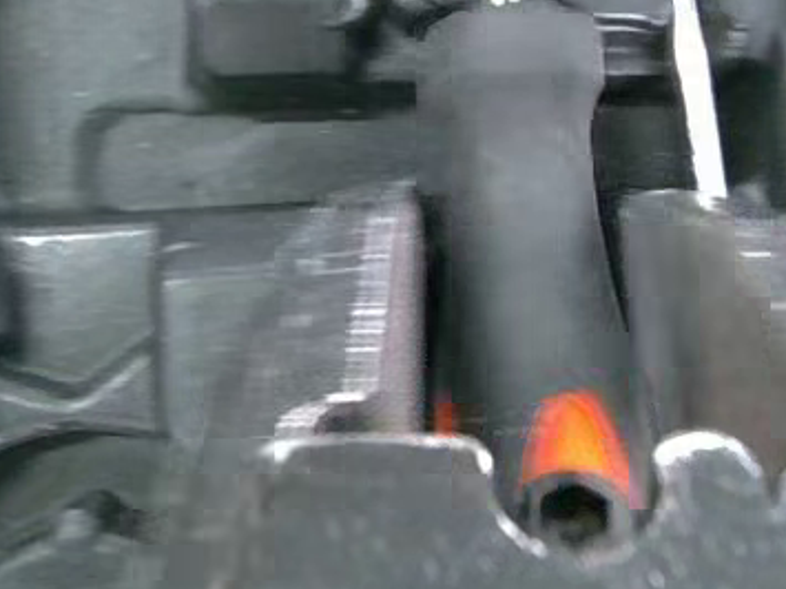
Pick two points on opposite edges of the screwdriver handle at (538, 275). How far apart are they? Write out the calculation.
Physical span ≈ 1.8 cm
Opposite edges: (443, 288), (610, 267)
Span in pixels = √((610 − 443)² + (288 − 267)²) = 168 px
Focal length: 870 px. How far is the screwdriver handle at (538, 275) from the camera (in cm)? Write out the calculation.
Distance from the camera = focal length × physical span / span in pixels = 870 × 1.8 / 168 = 9.3 cm
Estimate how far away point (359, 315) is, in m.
0.07
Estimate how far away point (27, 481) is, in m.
0.11
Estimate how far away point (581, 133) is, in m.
0.10
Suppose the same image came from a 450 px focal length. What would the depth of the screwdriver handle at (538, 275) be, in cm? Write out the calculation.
Distance from the camera = focal length × physical span / span in pixels = 450 × 1.8 / 168 = 4.8 cm
